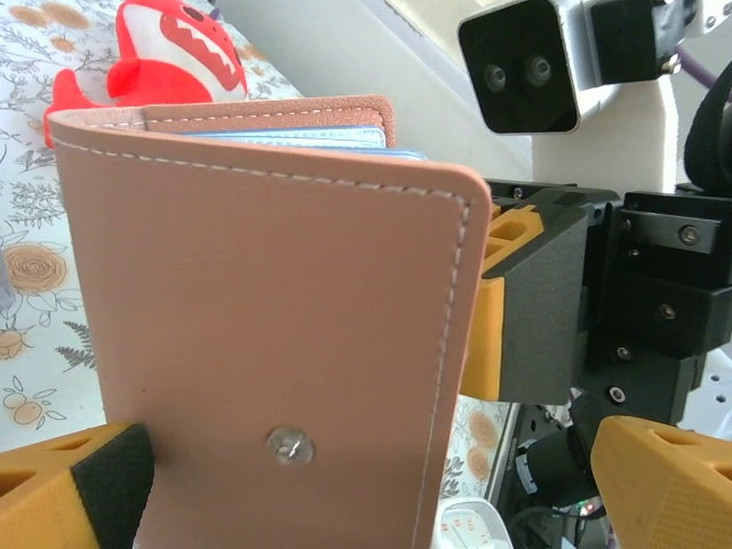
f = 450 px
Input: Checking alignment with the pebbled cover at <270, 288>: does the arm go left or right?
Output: It's left for the pebbled cover at <270, 288>.
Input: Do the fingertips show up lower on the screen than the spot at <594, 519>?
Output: No.
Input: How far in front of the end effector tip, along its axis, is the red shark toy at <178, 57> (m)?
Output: Still 0.369 m.
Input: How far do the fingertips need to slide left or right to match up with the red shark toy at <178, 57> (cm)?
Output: It's 16.8 cm to the left.
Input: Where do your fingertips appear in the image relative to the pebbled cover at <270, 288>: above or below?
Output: The fingertips appear below the pebbled cover at <270, 288> in the image.
